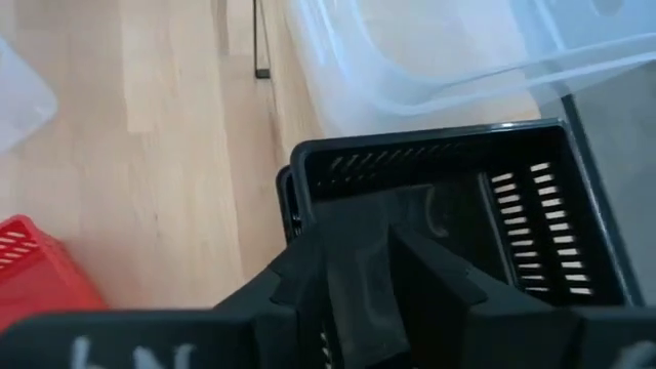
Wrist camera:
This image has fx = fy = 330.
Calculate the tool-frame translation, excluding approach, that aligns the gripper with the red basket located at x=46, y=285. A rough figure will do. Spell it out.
Left by twenty-six centimetres and down by thirteen centimetres

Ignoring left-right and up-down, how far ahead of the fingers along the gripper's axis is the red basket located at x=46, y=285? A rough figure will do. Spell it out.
Fourteen centimetres

